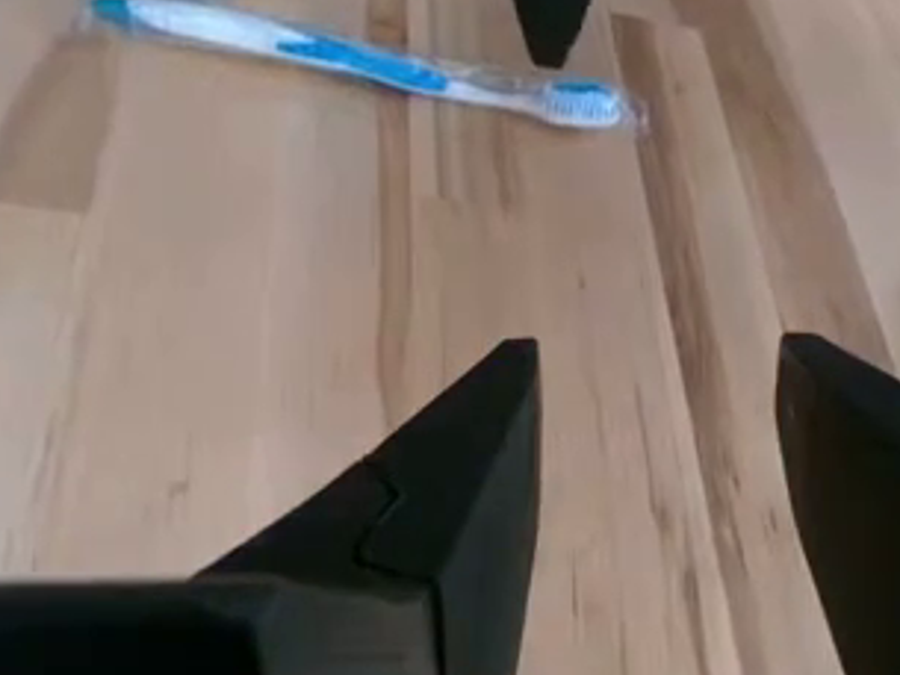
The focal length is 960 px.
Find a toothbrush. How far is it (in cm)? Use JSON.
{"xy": [568, 101], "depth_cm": 35.5}
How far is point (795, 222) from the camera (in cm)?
37.6
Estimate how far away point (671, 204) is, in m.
0.359
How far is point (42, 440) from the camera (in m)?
0.234
